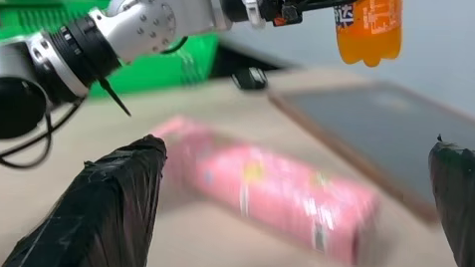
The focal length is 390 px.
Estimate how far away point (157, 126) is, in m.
0.557
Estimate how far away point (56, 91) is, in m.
0.321
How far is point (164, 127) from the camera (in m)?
0.449
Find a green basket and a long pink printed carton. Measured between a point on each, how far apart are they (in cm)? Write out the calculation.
Green basket: pixel (15, 16), depth ≈ 74.3 cm
Long pink printed carton: pixel (321, 210), depth ≈ 34.0 cm
Difference across the image ≈ 58.5 cm
Depth difference = 74.3 - 34.0 = 40.3 cm
Distance = √(difference across the image² + depth difference²) = √(58.5² + 40.3²) = 71.0 cm
